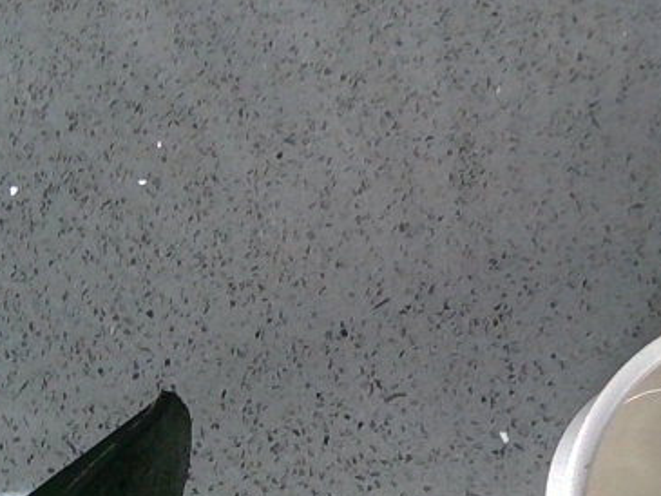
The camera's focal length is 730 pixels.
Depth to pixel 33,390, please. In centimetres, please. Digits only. 25.9
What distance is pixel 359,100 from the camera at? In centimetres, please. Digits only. 27.1
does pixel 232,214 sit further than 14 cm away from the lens yes
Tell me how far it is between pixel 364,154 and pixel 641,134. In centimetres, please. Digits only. 9.9
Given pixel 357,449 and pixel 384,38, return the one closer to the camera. pixel 357,449
